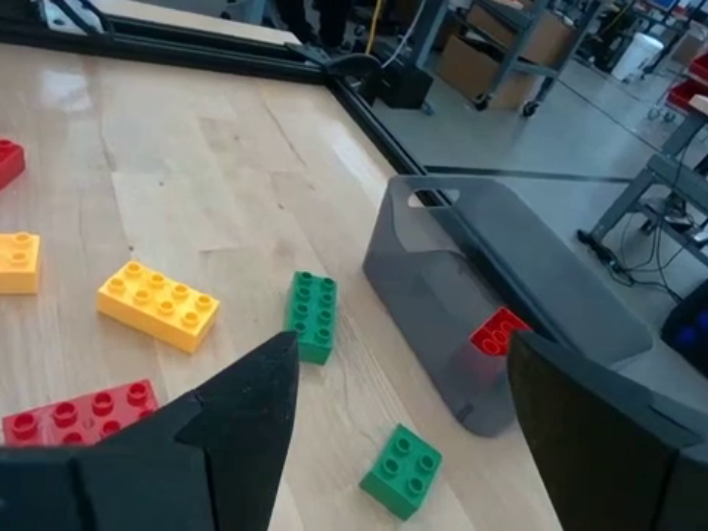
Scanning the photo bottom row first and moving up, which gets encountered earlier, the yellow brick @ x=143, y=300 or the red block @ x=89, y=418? The red block.
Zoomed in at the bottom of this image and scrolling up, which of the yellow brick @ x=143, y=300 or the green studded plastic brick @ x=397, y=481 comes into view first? The green studded plastic brick.
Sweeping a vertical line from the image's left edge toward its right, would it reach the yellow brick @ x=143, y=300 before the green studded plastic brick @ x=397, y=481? Yes.
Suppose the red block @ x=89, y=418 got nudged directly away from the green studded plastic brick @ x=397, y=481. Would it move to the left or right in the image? Left.
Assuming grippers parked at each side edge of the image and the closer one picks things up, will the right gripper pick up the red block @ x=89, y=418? No.
